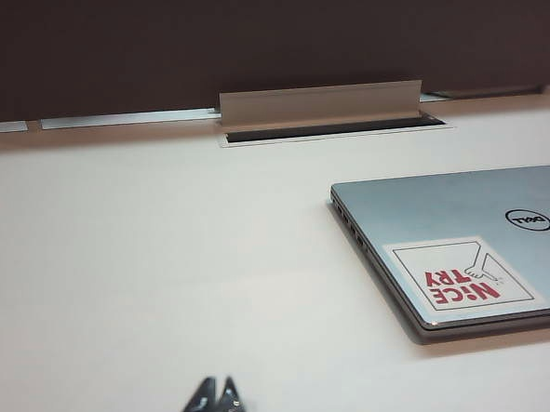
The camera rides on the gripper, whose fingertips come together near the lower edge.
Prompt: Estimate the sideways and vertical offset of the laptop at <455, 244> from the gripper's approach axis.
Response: 17.9 centimetres right, 11.7 centimetres down

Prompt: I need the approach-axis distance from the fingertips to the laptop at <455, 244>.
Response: 25.6 centimetres

